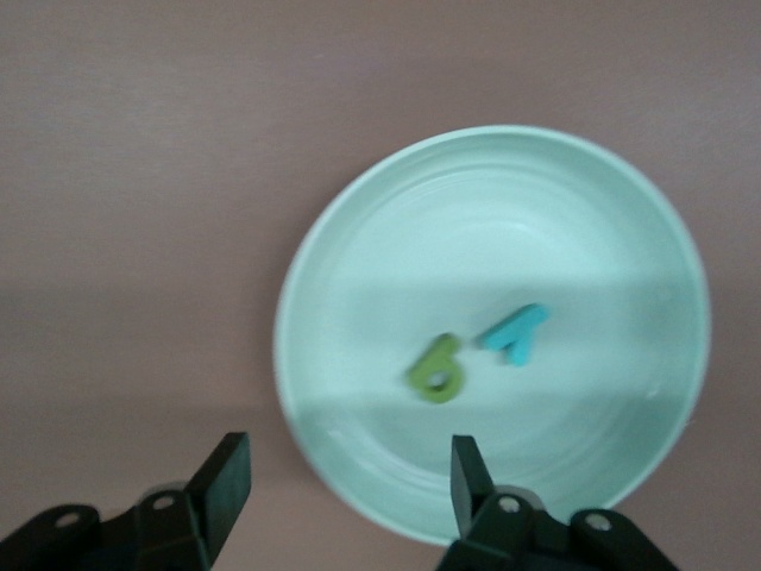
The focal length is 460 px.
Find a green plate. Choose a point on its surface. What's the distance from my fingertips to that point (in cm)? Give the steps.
Where the fingertips would meet: pixel (353, 455), depth ≈ 16.4 cm
Green plate: pixel (357, 274), depth ≈ 21.9 cm
Forward = object depth - fingertip depth = 21.9 - 16.4 = 5.5 cm
Right of the fingertips ≈ -0.2 cm
Down from the fingertips ≈ -6.6 cm
Distance = √(forward² + right² + down²) = √(5.5² + (-0.2)² + (-6.6)²) = 8.6 cm
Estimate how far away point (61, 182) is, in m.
0.22
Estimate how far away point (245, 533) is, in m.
0.25
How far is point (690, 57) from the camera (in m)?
0.22
